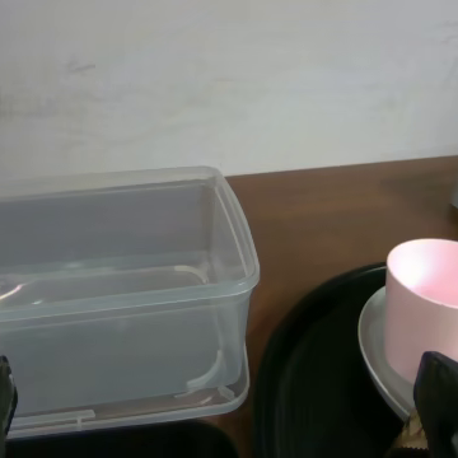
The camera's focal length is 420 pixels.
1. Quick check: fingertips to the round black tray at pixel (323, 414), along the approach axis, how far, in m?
Something like 0.123 m.
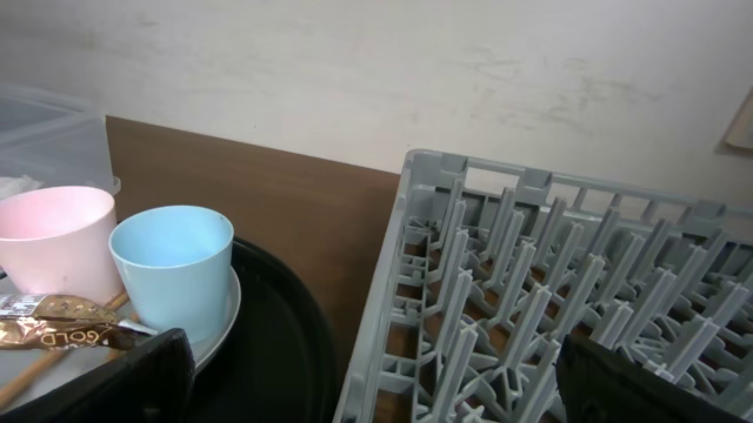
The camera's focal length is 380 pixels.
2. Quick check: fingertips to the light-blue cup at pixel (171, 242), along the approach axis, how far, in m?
Something like 0.183 m.
